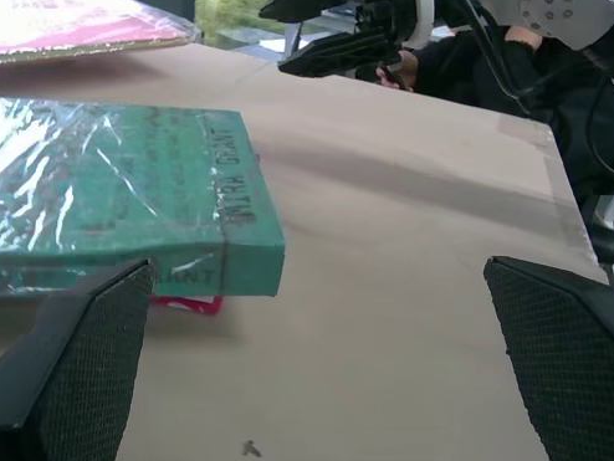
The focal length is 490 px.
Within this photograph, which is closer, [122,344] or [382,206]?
[122,344]

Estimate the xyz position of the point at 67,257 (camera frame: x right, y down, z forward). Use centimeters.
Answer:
(-9.3, 1.1, 18.4)

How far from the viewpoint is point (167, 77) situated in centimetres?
54.7

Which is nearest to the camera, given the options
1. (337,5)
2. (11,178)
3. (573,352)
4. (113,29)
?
(573,352)

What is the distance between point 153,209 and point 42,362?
0.166 m

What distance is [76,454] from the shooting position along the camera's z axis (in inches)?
2.51

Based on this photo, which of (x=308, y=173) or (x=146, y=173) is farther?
(x=308, y=173)

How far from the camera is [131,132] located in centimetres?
28.2

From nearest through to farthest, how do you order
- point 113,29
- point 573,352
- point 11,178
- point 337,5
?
point 573,352 < point 11,178 < point 337,5 < point 113,29

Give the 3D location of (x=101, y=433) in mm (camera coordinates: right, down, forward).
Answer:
(-31, 31, 72)

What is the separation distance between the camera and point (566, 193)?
0.464m

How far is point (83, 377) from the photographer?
0.067m

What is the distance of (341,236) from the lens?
1.089 feet

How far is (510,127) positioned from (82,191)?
54.0 centimetres

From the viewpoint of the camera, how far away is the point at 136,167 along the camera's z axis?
0.818 ft

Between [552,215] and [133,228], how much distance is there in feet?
1.144

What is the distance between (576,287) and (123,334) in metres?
0.075

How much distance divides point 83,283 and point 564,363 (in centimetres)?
7.9

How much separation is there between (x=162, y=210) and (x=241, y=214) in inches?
1.44

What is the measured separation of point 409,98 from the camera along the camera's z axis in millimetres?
639

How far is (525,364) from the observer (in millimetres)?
91

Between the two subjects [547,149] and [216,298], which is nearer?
[216,298]

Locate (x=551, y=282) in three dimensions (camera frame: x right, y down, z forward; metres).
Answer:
(0.041, 0.009, 0.084)
